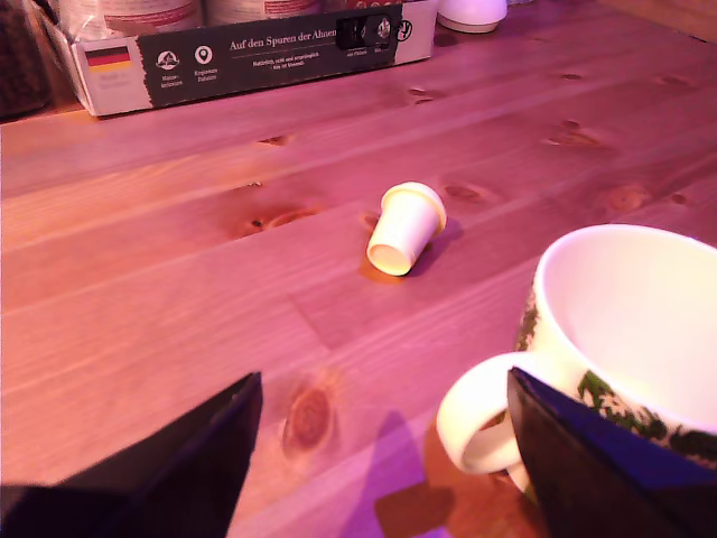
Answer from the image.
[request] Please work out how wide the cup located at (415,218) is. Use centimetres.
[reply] 3.0 centimetres
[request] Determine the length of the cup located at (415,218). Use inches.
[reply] 2.0 inches
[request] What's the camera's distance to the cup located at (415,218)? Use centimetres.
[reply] 26.3 centimetres
